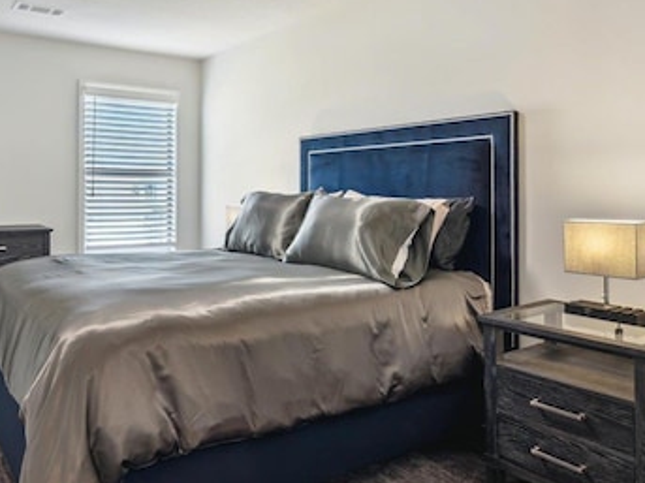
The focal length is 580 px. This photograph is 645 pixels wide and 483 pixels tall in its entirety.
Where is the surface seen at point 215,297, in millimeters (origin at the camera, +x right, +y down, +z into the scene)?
(-392, 199, 2057)

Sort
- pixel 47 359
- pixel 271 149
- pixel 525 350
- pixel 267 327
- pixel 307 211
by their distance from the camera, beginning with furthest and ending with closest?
pixel 271 149 > pixel 307 211 > pixel 525 350 > pixel 267 327 > pixel 47 359

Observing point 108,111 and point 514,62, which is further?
point 108,111

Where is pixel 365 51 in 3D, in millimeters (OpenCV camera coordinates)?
(263, -1223, 3688)

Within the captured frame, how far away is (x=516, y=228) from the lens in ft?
9.62

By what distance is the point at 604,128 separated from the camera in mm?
2622

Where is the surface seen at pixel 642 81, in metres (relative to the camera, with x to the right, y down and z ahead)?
(1.27, -0.66, 2.50)

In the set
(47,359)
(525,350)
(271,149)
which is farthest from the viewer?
(271,149)

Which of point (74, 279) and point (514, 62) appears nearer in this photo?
point (74, 279)

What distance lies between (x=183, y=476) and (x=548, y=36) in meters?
2.43

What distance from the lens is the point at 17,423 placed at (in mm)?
2001

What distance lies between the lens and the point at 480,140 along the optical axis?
300cm

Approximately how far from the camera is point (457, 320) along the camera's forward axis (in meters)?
2.66

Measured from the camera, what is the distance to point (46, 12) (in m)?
3.79

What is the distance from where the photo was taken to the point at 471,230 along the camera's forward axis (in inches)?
121

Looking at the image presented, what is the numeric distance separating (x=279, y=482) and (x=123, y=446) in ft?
2.21

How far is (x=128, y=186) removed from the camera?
5.12m

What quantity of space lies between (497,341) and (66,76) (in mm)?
4060

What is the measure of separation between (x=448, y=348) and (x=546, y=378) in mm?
444

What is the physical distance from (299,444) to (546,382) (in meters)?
0.90

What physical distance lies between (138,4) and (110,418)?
121 inches

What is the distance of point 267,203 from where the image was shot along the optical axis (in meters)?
3.57
